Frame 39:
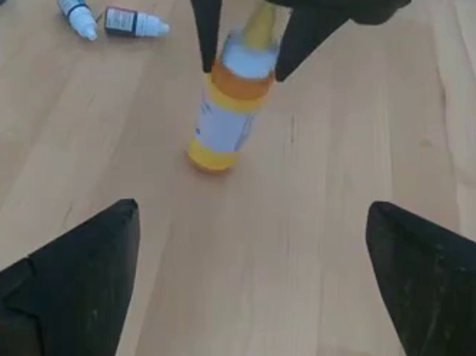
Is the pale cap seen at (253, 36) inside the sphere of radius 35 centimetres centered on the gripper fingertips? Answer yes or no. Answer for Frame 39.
Yes
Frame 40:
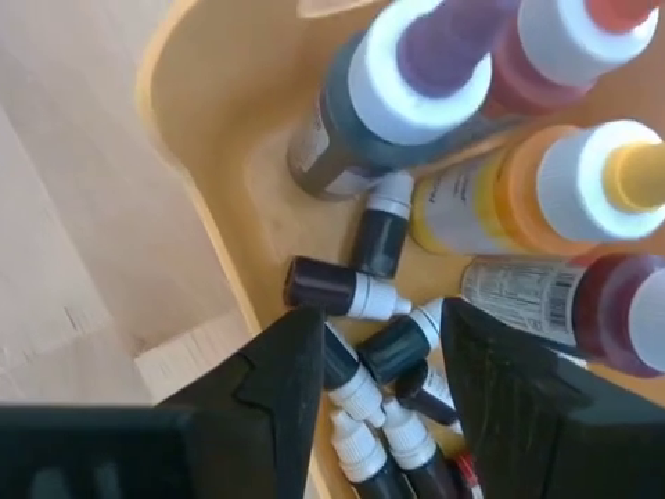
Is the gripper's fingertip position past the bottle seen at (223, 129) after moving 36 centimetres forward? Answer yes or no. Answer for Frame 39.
Yes
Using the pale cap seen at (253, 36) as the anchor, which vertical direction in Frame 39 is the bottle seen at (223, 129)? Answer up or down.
Down
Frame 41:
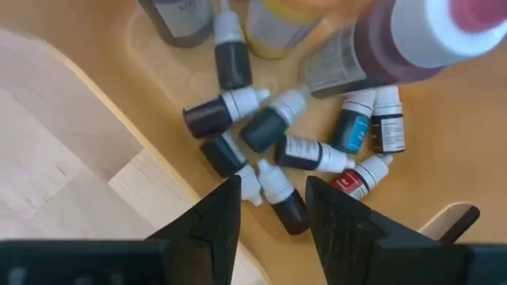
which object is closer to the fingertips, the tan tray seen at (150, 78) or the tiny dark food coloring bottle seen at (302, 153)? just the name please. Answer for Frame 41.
The tiny dark food coloring bottle
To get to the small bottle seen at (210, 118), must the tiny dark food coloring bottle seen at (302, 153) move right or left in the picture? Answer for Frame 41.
Left
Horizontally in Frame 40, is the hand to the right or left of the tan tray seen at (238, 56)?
Right
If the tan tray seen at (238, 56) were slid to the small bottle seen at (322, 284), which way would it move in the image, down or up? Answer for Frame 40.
Down
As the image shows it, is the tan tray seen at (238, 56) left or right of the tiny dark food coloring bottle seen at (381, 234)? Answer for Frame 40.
Left
